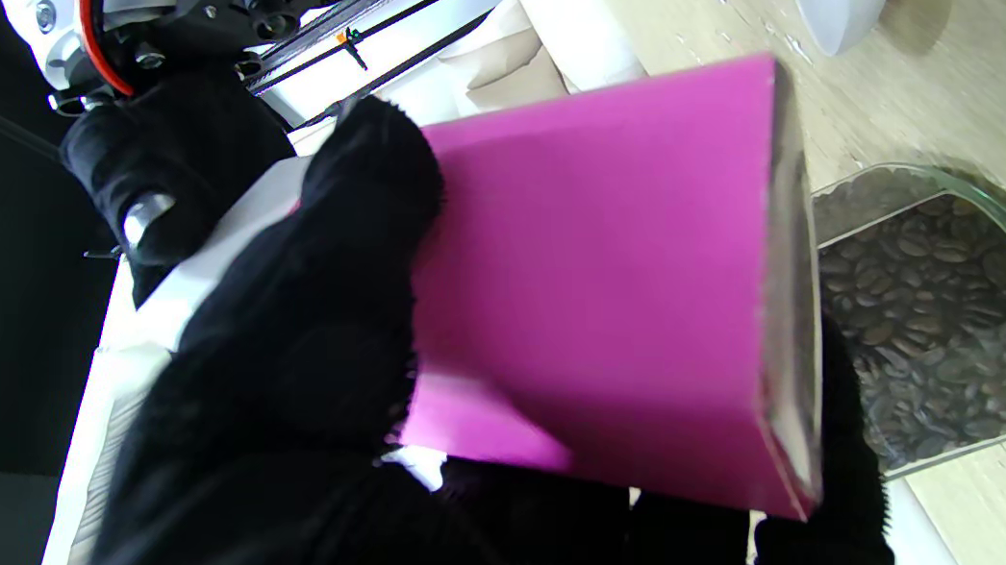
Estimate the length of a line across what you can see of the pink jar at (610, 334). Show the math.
True size ≈ 7.1 cm
Opposite edges: (610, 87), (610, 483)
Size in the image = 483 - 87 = 396 px
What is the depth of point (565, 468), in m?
0.096
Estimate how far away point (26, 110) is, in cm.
209.2
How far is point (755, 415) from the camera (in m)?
0.067
